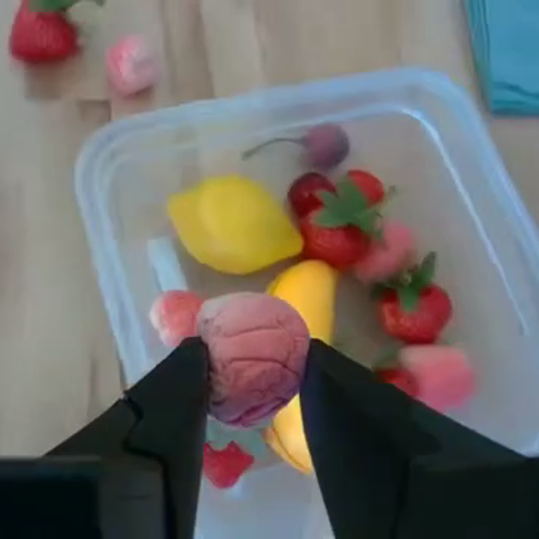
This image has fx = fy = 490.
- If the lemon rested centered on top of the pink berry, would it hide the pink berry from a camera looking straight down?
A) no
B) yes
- B)
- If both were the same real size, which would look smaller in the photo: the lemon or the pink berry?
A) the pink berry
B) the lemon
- B)
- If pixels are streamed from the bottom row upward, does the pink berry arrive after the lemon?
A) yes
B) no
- B)
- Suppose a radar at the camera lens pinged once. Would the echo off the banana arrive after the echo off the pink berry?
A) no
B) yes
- B)
